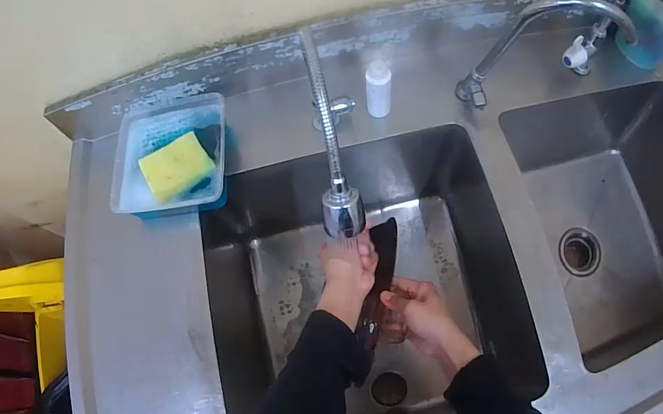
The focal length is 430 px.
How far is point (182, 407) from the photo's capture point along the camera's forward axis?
550mm

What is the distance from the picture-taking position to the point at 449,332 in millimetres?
457

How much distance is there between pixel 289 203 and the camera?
1069 millimetres

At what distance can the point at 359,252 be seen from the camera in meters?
0.506

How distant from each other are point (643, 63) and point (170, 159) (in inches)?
36.06

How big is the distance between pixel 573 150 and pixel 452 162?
1.288 ft

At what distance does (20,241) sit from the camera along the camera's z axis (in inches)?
42.23

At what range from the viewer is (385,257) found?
56.7 cm

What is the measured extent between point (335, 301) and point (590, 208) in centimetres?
75.8

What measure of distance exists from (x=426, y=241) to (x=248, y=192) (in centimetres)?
40.1

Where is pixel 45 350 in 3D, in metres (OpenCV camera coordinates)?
(-0.771, 0.401, 0.920)

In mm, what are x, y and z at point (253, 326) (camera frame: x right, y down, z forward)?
(-162, 250, 858)

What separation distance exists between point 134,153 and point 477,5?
2.082 feet

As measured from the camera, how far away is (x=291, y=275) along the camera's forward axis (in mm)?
917

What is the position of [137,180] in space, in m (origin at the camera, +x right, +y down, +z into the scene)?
(-0.311, -0.041, 0.635)

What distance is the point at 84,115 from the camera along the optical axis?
670 millimetres

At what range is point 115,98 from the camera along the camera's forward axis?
0.652 m
